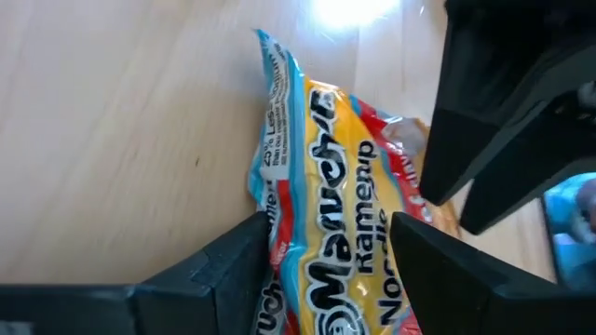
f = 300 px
wrist camera vertical offset from the tool axis to the Maruchan noodle packet at (x=333, y=178)
=> 1.7 centimeters up.
